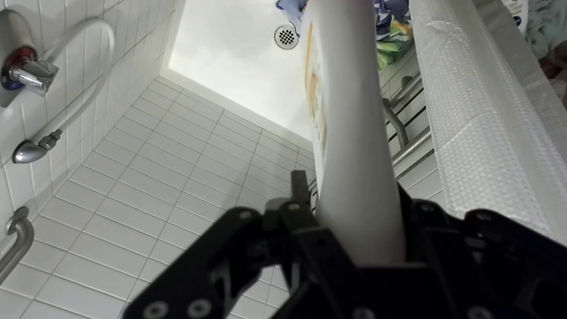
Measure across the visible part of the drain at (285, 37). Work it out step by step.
Actual span ≈ 11.4 cm
Edges: (281, 26), (290, 49)
Apparent span = √((290 − 281)² + (49 − 26)²) = 25 px
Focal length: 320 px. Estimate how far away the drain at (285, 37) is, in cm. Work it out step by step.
Distance = focal length × actual span ÷ apparent span = 320 × 11.4 ÷ 25 = 145.9 cm
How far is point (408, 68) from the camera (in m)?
1.288
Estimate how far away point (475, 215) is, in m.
0.123
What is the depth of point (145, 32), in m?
1.238
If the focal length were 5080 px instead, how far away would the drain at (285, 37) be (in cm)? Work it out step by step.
Distance = focal length × actual span ÷ apparent span = 5080 × 11.4 ÷ 25 = 2316.5 cm
